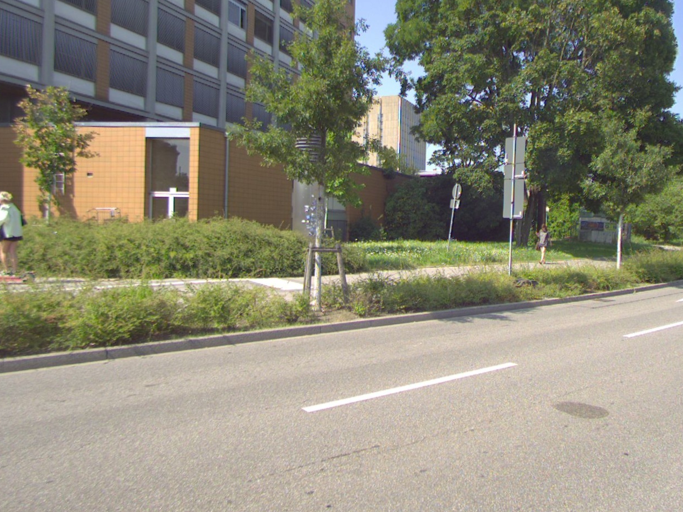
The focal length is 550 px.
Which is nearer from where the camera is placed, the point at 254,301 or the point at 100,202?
the point at 254,301

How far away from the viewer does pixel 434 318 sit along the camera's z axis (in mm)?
9819

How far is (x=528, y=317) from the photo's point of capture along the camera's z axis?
10023 mm

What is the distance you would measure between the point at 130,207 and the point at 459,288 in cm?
1640

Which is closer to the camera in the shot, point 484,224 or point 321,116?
point 321,116

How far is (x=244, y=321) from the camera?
851 cm

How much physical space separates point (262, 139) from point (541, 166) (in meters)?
21.4

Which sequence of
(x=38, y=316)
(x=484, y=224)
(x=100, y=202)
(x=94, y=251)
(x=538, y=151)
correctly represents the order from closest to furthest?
(x=38, y=316)
(x=94, y=251)
(x=100, y=202)
(x=538, y=151)
(x=484, y=224)

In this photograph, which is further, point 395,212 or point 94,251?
point 395,212

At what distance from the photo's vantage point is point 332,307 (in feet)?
31.6

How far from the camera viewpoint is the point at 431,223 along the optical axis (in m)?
36.4

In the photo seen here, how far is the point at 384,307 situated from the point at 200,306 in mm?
3733

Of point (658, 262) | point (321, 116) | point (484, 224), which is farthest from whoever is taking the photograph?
point (484, 224)

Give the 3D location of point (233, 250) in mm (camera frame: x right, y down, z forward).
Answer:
(-2817, -138, 14675)

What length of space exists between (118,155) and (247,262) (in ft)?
38.0

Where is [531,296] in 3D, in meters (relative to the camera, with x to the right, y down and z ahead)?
(4.36, 0.90, 12.29)

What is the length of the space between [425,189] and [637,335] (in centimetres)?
2810

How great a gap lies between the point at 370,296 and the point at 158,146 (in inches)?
651

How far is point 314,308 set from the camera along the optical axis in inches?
367

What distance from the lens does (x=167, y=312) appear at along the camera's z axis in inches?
301

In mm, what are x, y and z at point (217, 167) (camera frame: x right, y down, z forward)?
(-4999, -3457, 22687)

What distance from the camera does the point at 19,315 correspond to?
6.72 meters

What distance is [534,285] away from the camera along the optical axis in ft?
41.5
